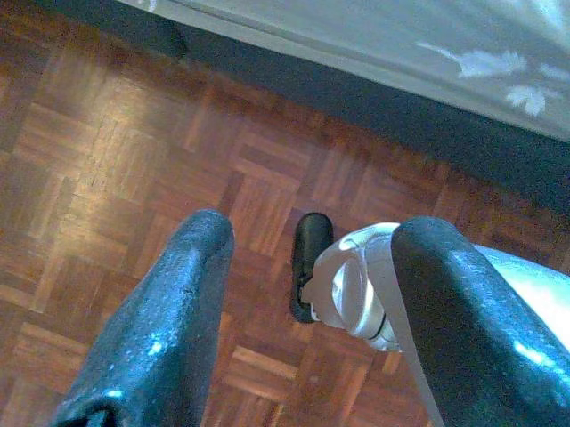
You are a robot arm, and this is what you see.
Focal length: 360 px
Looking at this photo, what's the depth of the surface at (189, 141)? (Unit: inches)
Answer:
About 26.8 in
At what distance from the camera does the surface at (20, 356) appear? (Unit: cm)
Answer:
About 67.0 cm
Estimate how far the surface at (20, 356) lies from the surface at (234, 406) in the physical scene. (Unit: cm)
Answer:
About 41.3 cm
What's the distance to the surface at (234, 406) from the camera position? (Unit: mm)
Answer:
About 694 mm
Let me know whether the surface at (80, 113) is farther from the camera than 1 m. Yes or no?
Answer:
No
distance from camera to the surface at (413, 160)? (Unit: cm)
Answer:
About 70.0 cm
